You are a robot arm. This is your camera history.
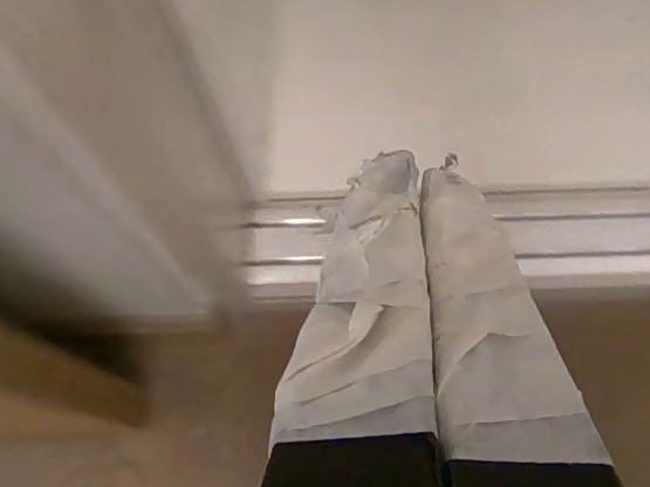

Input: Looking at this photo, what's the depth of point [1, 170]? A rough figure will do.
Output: Approximately 417 mm
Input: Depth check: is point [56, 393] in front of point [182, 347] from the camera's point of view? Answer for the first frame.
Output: Yes
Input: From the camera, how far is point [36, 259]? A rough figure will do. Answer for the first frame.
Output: Approximately 550 mm
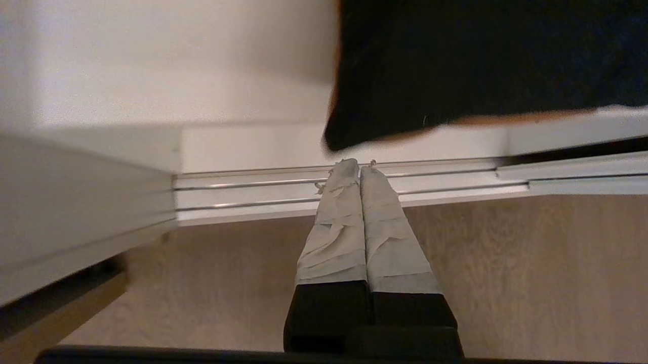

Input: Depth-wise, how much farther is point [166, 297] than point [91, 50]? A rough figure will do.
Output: Approximately 446 mm
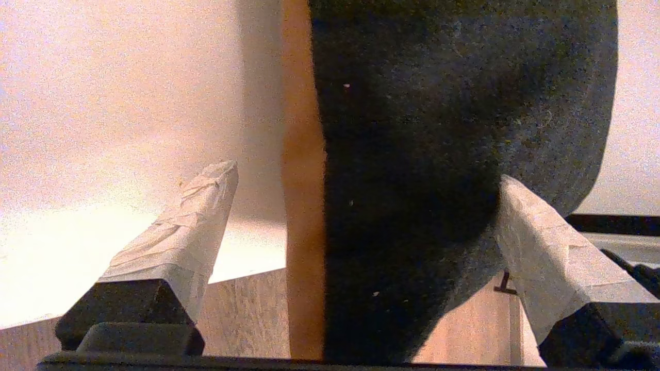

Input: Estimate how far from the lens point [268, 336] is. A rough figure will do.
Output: Approximately 763 mm
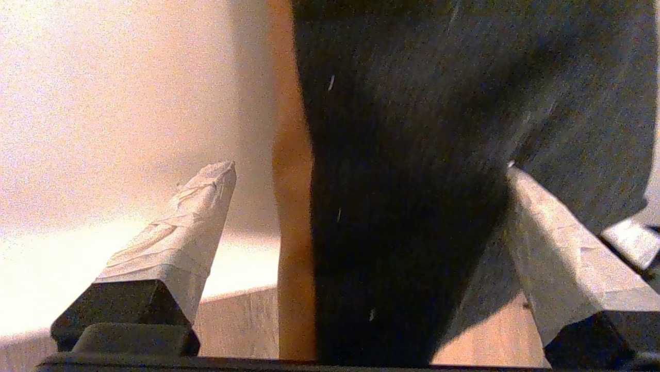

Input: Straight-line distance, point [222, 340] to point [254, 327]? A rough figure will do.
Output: Approximately 73 mm
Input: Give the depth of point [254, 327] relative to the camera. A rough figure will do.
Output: Approximately 714 mm
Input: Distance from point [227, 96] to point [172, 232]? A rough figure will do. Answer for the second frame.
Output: Approximately 532 mm
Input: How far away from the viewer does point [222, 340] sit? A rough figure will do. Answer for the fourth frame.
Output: Approximately 663 mm
